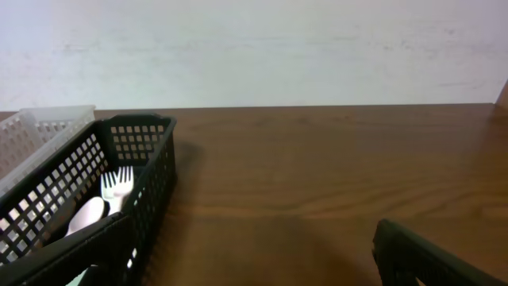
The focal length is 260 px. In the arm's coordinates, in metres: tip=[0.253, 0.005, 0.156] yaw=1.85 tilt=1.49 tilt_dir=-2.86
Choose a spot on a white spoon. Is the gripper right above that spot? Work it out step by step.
White spoon: pixel (89, 214)
Going straight down, the gripper lands: below the image
Offset right in the image ≈ -0.220 m
Offset up in the image ≈ 0.170 m
Image right, in the arm's axes = (cos(yaw), sin(yaw)) = (cos(1.85), sin(1.85)) = (-0.276, 0.961)
Image up, in the arm's axes = (-sin(yaw), cos(yaw)) = (-0.961, -0.276)
Move = offset right · image right + offset up · image up = -0.220 · (-0.276, 0.961) + 0.170 · (-0.961, -0.276) = (-0.103, -0.258) m
Target = tip + move = (0.253, 0.005) + (-0.103, -0.258) = (0.150, -0.253) m
Distance to move = √((-0.103)² + (-0.258)²) = 0.278 m
Lined up (within 0.02 m)? 0.278 ≥ 0.02, so no
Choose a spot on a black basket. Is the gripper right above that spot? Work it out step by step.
Black basket: pixel (128, 140)
Going straight down, the gripper lands: below the image
Offset right in the image ≈ -0.203 m
Offset up in the image ≈ 0.282 m
Image right, in the arm's axes = (cos(yaw), sin(yaw)) = (cos(1.85), sin(1.85)) = (-0.276, 0.961)
Image up, in the arm's axes = (-sin(yaw), cos(yaw)) = (-0.961, -0.276)
Move = offset right · image right + offset up · image up = -0.203 · (-0.276, 0.961) + 0.282 · (-0.961, -0.276) = (-0.215, -0.273) m
Target = tip + move = (0.253, 0.005) + (-0.215, -0.273) = (0.038, -0.268) m
Distance to move = √((-0.215)² + (-0.273)²) = 0.347 m
Lined up (within 0.02 m)? 0.347 ≥ 0.02, so no
